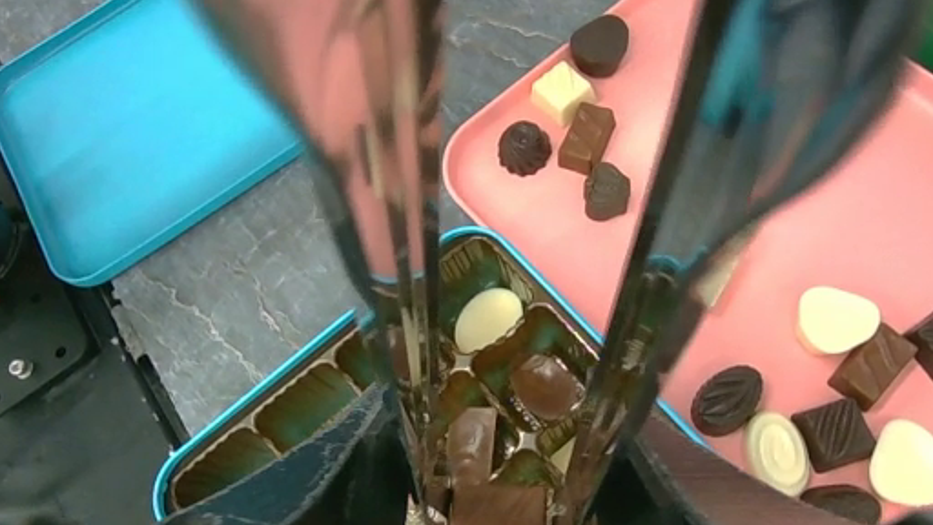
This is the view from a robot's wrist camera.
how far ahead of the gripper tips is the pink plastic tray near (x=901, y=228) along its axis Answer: Moving straight along its axis, the tool tip reaches the level of the pink plastic tray after 158 millimeters.
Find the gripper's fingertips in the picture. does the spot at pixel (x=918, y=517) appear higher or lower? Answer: The spot at pixel (x=918, y=517) is lower in the picture.
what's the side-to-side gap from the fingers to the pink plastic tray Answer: The horizontal offset in the image from the tool tip to the pink plastic tray is 190 millimeters right.
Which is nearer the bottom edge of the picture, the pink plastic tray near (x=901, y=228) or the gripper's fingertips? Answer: The gripper's fingertips are closer to the bottom edge than the pink plastic tray near (x=901, y=228).
